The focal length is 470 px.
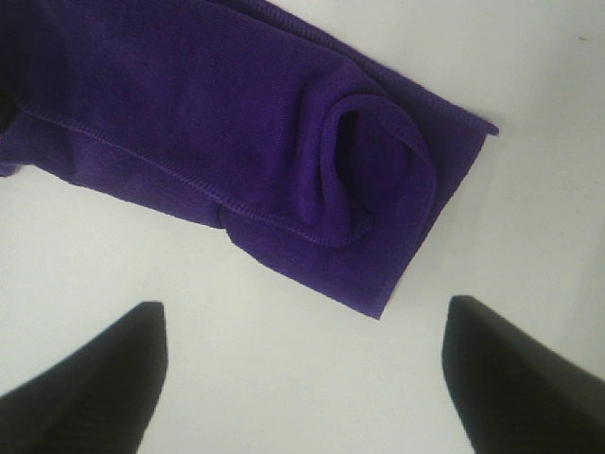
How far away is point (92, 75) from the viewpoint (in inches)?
9.12

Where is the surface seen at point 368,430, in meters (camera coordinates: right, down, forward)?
(0.036, 0.122, 0.265)

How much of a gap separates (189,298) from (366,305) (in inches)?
3.93

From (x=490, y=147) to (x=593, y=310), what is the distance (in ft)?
0.319

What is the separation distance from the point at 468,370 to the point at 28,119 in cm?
23.8

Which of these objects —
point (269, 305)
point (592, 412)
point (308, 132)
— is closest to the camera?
point (592, 412)

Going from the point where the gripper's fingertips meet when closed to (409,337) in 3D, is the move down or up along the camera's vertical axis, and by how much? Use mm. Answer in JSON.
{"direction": "down", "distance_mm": 36}

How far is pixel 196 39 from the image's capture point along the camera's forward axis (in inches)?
8.78

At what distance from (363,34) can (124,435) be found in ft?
0.670

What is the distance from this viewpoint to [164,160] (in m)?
0.237

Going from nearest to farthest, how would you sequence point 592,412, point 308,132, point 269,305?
point 592,412, point 308,132, point 269,305

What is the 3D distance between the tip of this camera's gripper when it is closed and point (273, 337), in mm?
151

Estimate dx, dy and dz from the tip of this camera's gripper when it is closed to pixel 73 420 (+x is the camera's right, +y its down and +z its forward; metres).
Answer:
(-0.036, 0.002, -0.046)

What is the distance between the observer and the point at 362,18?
0.773 ft

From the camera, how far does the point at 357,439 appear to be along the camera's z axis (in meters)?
0.266

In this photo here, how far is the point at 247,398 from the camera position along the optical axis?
272 millimetres

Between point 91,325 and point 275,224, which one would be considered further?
point 91,325

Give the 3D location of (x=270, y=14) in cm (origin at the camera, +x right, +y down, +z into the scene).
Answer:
(-1.5, -9.5, 23.1)

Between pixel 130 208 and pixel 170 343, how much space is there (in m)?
0.081

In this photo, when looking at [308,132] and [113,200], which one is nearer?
[308,132]

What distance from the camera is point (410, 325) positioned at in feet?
0.831

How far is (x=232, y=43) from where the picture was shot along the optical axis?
225 mm

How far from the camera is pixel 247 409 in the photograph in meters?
0.273

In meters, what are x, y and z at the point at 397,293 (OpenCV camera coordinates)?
(0.051, 0.044, 0.252)

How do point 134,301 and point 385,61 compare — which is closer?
point 385,61

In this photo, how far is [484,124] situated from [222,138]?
127 mm

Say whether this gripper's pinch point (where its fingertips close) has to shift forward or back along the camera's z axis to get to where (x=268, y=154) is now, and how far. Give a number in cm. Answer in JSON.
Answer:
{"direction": "forward", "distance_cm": 10.9}
